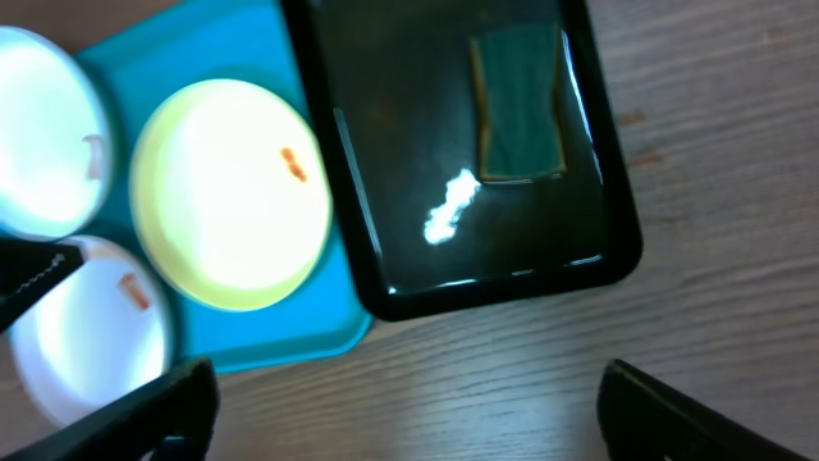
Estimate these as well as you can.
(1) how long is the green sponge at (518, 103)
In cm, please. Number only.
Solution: 9.9
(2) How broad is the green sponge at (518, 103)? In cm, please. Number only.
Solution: 4.6
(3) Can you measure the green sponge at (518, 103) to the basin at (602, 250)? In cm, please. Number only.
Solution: 11.4
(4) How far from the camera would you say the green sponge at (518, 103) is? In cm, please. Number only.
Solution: 26.1
